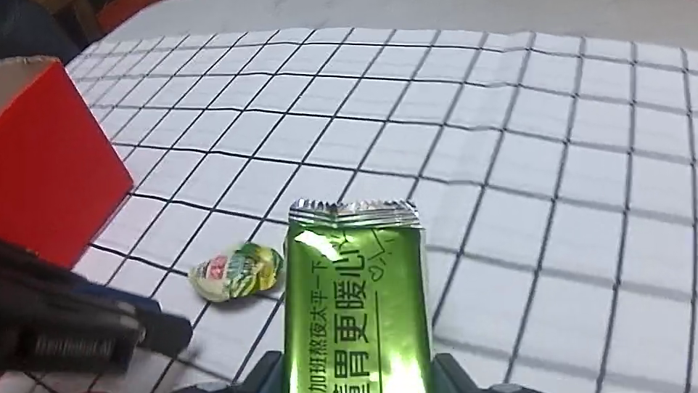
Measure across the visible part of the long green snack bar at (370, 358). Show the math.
Actual size ≈ 3.7 cm
Opposite edges: (285, 358), (429, 358)
Apparent size = 429 - 285 = 144 px
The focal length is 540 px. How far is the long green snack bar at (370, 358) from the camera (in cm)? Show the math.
Distance from the camera = focal length × actual size / apparent size = 540 × 3.7 / 144 = 13.9 cm
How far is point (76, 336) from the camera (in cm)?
14.9
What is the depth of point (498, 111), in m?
0.324
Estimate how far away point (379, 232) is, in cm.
15.8
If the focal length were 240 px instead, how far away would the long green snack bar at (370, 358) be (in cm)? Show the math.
Distance from the camera = focal length × actual size / apparent size = 240 × 3.7 / 144 = 6.2 cm
